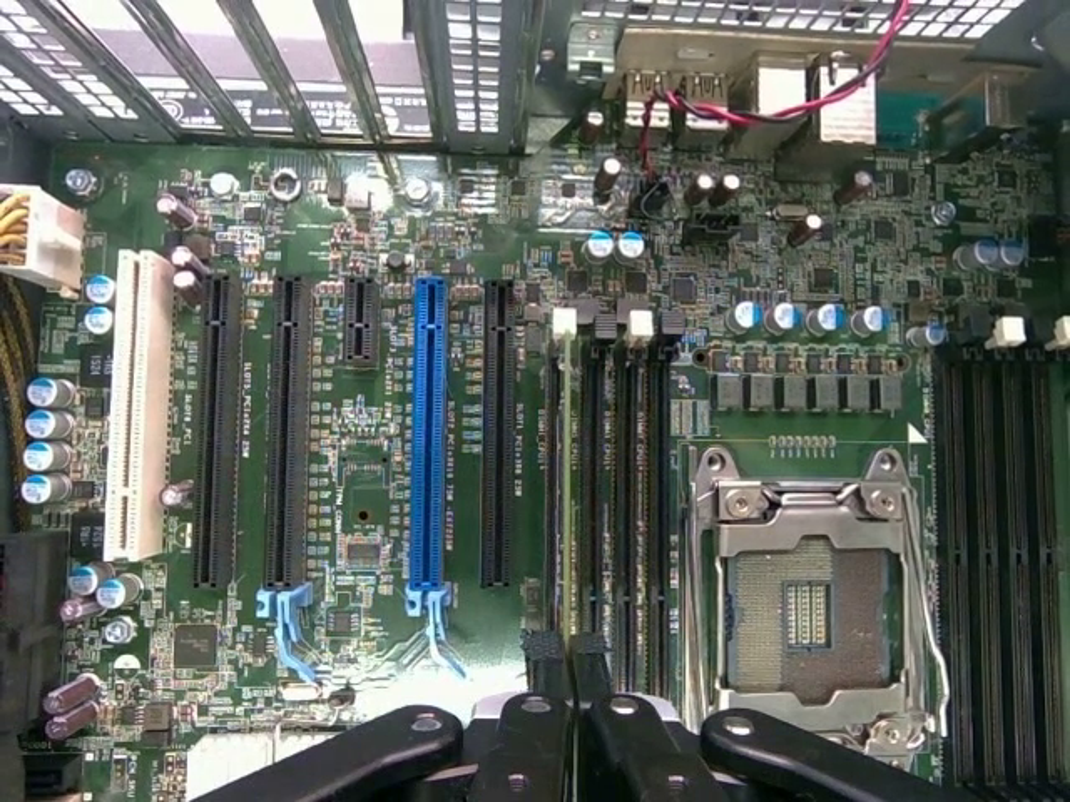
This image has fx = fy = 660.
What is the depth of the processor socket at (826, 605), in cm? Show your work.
Actual size ≈ 7.7 cm
Endpoints: (684, 604), (927, 606)
Apparent size = √((927 − 684)² + (606 − 604)²) = 243 px
Distance from the camera = focal length × actual size / apparent size = 660 × 7.7 / 243 = 20.9 cm
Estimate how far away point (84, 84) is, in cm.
17.0
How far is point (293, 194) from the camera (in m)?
0.20
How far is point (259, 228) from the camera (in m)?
0.20
